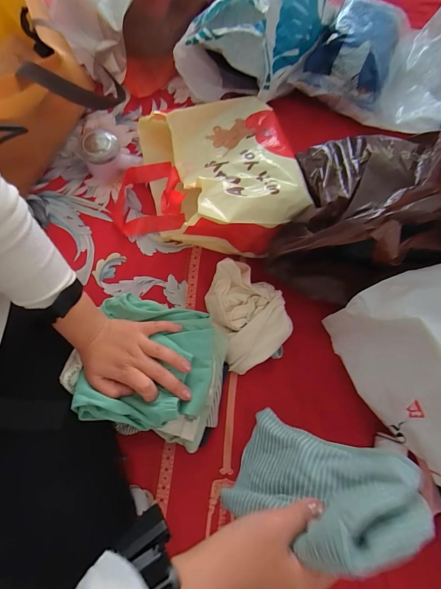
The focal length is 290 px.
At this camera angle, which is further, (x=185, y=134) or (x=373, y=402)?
(x=185, y=134)

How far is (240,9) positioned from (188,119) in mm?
227

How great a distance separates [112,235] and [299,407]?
44.6cm

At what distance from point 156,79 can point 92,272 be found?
1.605 ft

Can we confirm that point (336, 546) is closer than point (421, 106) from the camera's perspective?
Yes

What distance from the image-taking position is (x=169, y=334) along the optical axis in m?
0.43

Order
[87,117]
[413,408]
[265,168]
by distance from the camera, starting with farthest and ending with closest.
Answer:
[87,117] > [265,168] > [413,408]

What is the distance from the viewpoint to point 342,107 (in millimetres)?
638

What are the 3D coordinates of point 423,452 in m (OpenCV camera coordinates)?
(0.267, 0.204, 0.437)

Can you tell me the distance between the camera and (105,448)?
42.4 centimetres

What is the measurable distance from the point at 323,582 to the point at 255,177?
46.7 cm

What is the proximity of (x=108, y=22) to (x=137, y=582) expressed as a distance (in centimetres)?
81.1

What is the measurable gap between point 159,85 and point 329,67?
37.7 cm

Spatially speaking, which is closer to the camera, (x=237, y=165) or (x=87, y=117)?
(x=237, y=165)

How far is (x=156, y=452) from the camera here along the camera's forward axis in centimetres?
47.1

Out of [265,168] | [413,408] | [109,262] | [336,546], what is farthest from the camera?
[109,262]

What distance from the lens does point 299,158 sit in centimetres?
49.6

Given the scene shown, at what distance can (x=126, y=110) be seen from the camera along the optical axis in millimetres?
617

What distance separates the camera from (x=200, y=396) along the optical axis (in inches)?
15.97

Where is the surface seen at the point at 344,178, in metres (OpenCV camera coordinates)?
(0.205, -0.198, 0.489)

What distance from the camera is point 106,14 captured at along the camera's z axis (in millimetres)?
492

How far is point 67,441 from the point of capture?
1.346 feet

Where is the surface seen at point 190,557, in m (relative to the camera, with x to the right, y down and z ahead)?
(-0.029, 0.227, 0.282)
